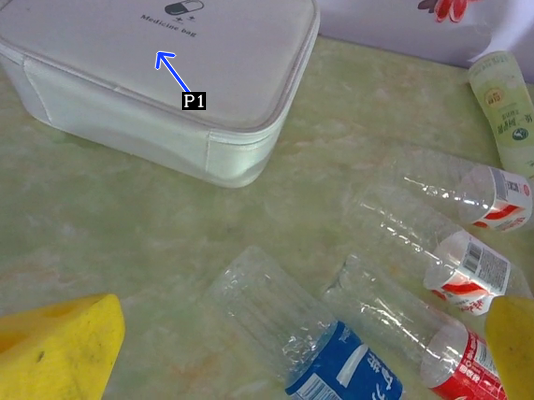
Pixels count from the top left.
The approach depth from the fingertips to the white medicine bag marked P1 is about 256 millimetres.
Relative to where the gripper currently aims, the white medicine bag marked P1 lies 127 millimetres to the left and 10 millimetres up.
